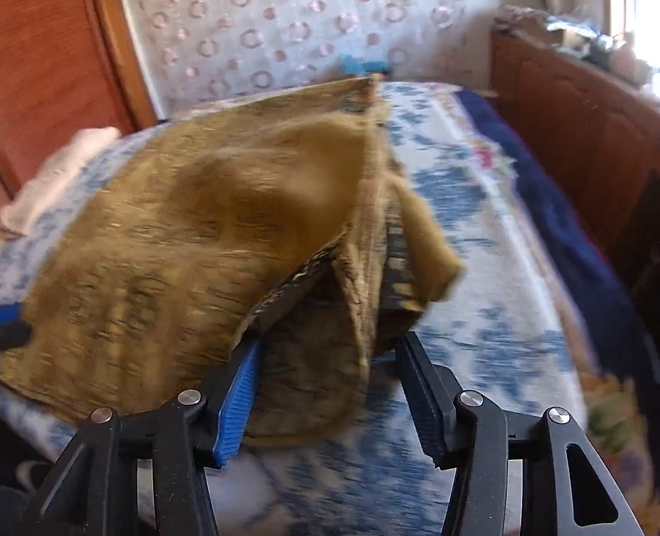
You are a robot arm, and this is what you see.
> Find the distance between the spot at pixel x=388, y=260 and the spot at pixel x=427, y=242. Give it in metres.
0.015
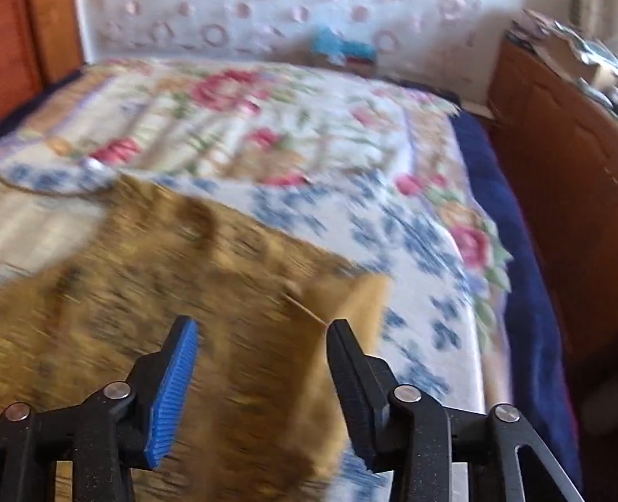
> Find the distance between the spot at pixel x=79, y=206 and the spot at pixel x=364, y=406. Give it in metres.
0.235
